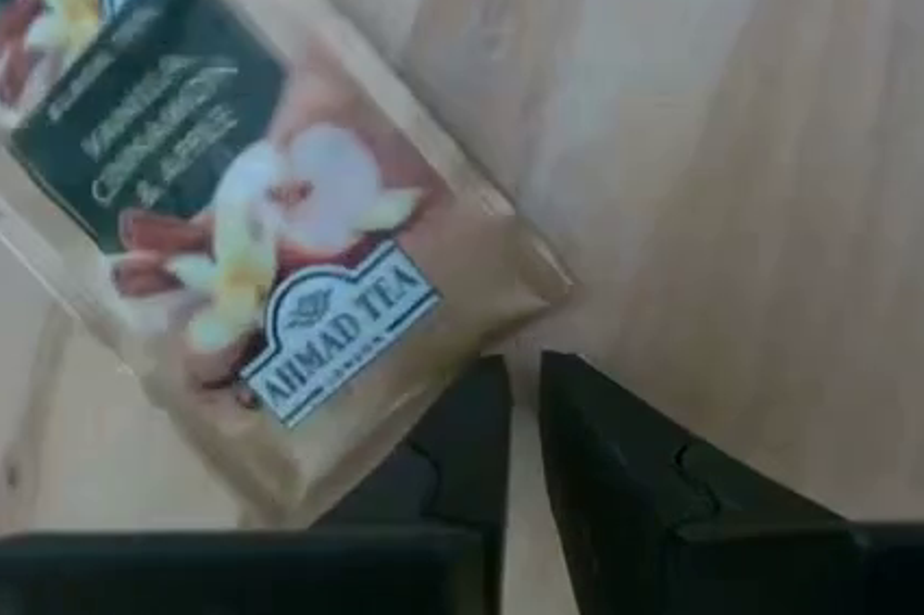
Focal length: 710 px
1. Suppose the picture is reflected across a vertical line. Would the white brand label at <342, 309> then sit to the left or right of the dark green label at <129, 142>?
left
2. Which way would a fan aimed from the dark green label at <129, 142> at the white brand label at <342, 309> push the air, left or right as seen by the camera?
right
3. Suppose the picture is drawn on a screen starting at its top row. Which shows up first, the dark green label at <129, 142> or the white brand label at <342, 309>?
the dark green label
